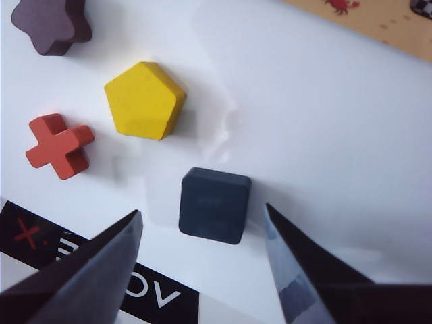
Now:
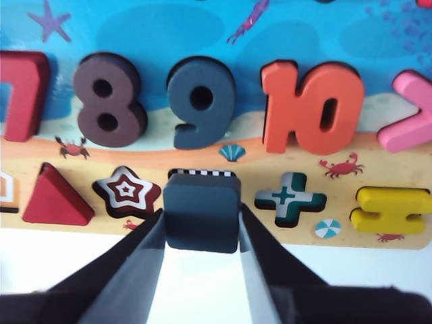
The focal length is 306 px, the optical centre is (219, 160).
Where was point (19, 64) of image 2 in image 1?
out of view
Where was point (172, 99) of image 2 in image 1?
out of view
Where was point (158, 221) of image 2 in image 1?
on the gripper
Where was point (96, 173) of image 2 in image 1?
out of view
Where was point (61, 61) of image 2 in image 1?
out of view
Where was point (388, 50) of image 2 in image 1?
out of view
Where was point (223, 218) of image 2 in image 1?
moved
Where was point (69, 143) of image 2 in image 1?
out of view
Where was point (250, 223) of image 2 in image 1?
on the gripper
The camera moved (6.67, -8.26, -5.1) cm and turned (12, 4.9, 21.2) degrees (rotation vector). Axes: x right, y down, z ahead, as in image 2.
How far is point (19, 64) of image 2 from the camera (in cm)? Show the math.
In image 1: out of view, so can't triangulate
Estimated depth: about 12.1 cm
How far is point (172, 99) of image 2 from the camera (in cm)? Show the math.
In image 1: out of view, so can't triangulate
Estimated depth: about 12.4 cm
